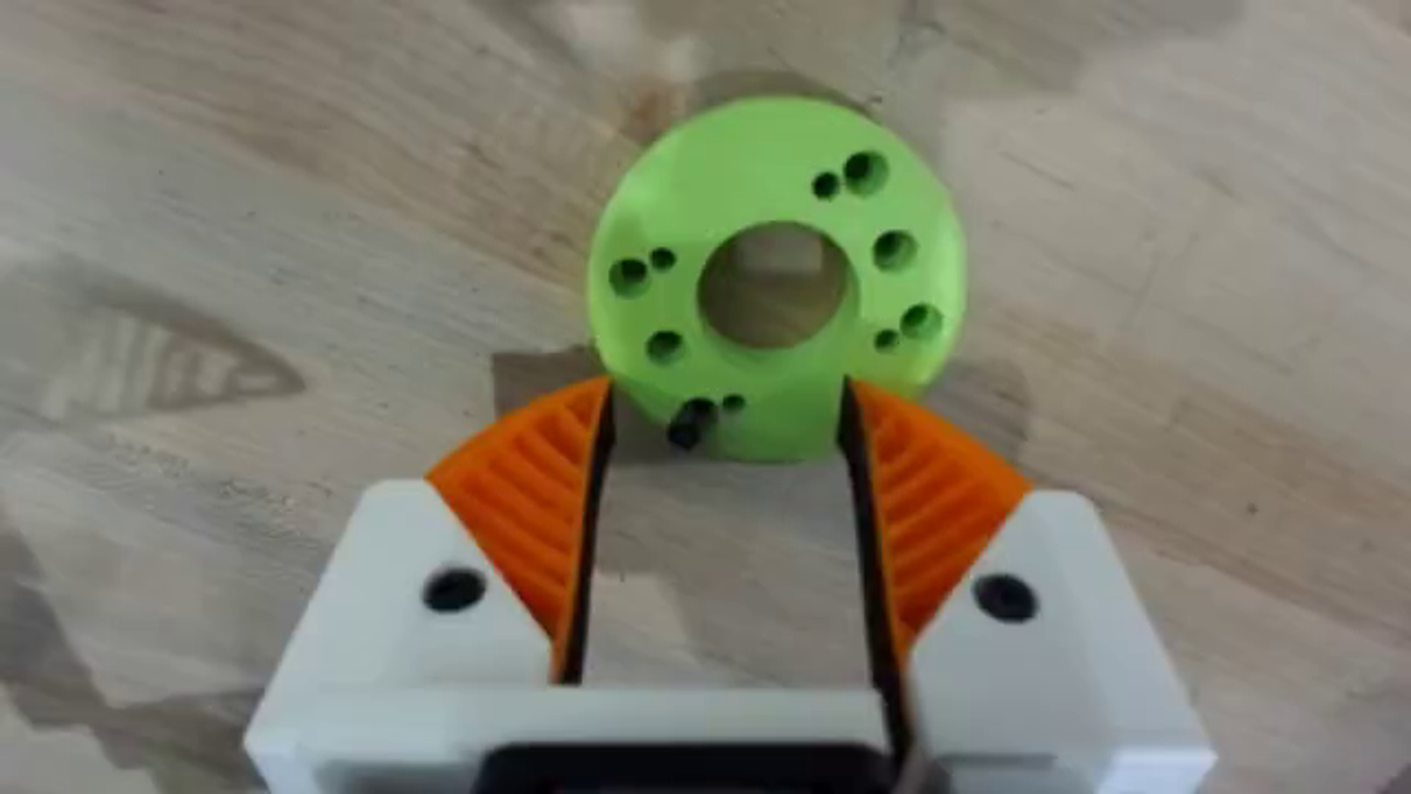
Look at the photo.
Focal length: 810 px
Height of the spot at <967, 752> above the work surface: 14.6 centimetres
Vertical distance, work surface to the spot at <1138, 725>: 14.4 centimetres
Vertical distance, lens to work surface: 20.6 centimetres
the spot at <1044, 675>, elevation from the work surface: 13.8 centimetres
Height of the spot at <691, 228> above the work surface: 2.2 centimetres
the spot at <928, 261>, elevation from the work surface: 2.0 centimetres
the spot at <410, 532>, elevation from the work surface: 11.7 centimetres
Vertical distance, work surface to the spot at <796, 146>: 2.0 centimetres
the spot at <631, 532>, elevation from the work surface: 0.0 centimetres
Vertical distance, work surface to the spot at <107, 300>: 0.0 centimetres
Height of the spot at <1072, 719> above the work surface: 14.3 centimetres
